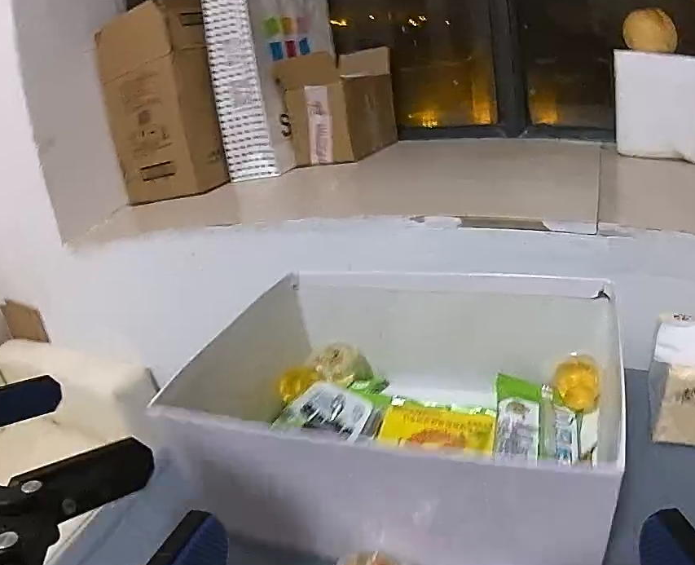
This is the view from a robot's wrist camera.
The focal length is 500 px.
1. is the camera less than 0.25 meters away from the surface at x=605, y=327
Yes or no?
no
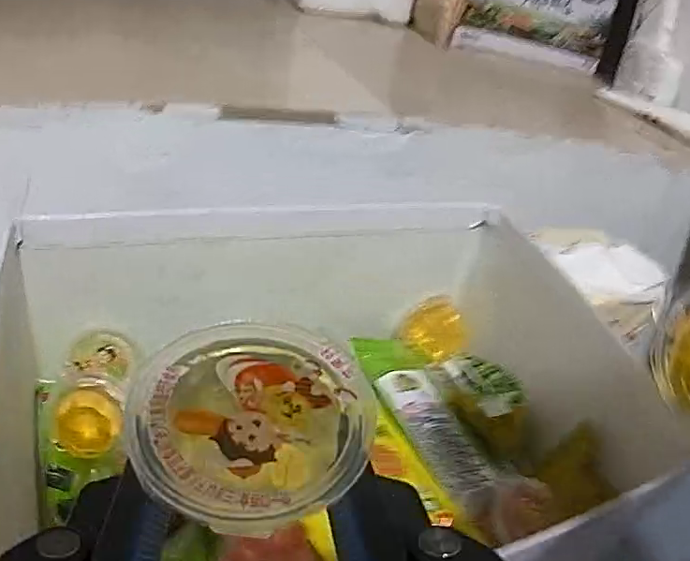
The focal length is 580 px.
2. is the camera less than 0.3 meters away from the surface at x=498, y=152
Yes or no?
no
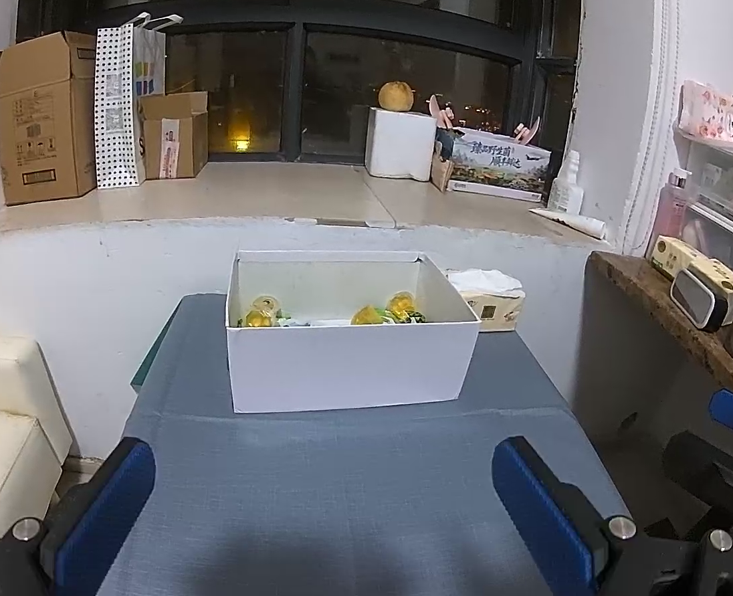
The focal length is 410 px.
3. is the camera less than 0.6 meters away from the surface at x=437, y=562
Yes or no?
yes
